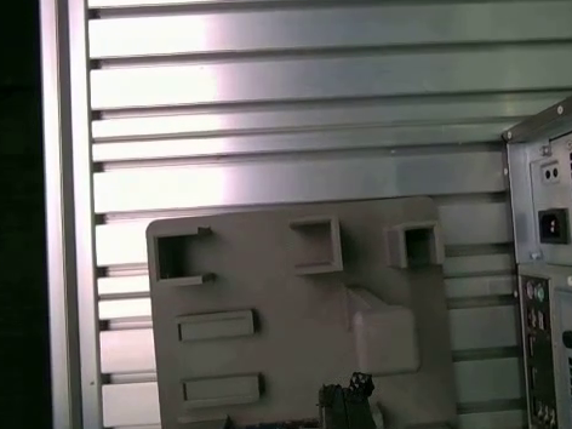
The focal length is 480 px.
Let me check the distance from the spot at (438, 198) to the spot at (176, 59). Answer in m. Format: JSON
Answer: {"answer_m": 0.228}
how far apart the spot at (43, 355) and the spot at (501, 229)
Answer in m. Format: JSON
Answer: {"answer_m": 1.165}
The spot at (366, 259) or the spot at (43, 355), which one's closer? Format: JSON
Answer: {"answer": "spot at (366, 259)"}
What distance separates the spot at (73, 416) from the spot at (366, 259)? Answer in m. Format: JSON
Answer: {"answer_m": 0.246}
What's the depth to the spot at (176, 59)? Answer in m. Format: JSON
Answer: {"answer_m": 0.374}
Let me know the depth of the spot at (438, 198). Answer in m. Format: JSON
Answer: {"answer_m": 0.363}
Let me know the depth of the spot at (73, 416). Answer in m. Format: JSON
Answer: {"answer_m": 0.361}
So how far away from us is the spot at (343, 142) in this picture? Answer in m. Format: JSON
Answer: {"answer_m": 0.367}
